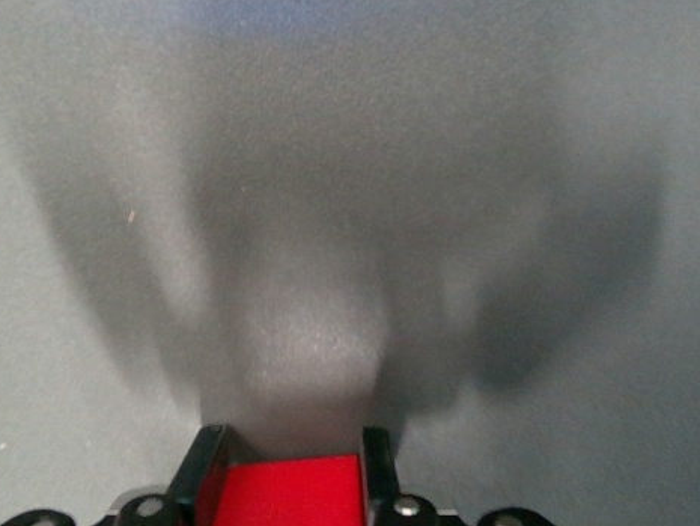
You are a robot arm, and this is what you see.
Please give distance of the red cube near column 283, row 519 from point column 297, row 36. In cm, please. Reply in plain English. Point column 297, row 36 lies at a distance from the red cube near column 283, row 519 of about 10.3 centimetres.
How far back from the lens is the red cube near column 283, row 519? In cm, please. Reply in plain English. The red cube near column 283, row 519 is at a depth of 12.8 centimetres.
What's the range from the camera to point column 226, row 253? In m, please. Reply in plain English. From the viewpoint of this photo, point column 226, row 253 is 0.132 metres away.
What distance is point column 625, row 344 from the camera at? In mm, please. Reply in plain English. The range from the camera to point column 625, row 344 is 143 millimetres.
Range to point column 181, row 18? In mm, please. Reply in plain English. The camera sees point column 181, row 18 at a depth of 114 millimetres.
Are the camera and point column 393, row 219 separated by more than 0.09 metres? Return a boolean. true
